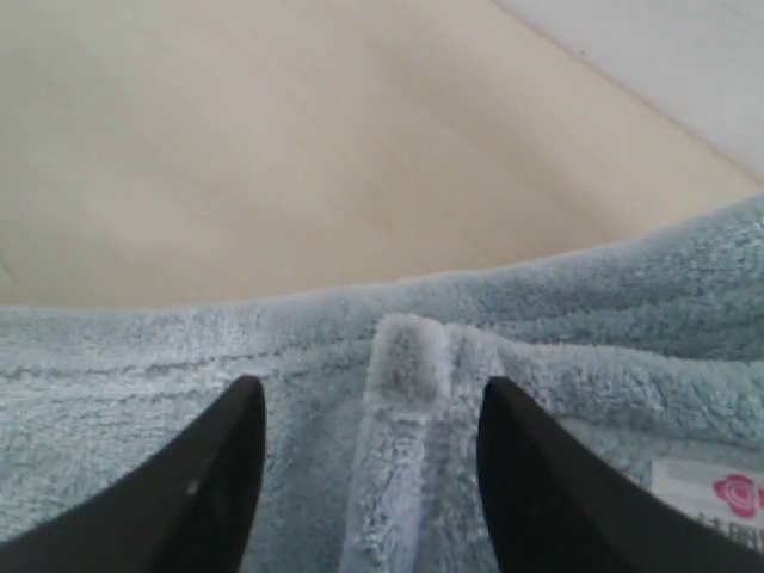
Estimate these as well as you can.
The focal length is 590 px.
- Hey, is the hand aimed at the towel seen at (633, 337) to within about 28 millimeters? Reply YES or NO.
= NO.
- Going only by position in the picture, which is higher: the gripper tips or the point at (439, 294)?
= The point at (439, 294).
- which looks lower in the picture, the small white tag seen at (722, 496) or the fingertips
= The small white tag seen at (722, 496).
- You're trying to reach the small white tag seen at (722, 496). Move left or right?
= right
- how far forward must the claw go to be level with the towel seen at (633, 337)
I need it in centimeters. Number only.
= 2.3
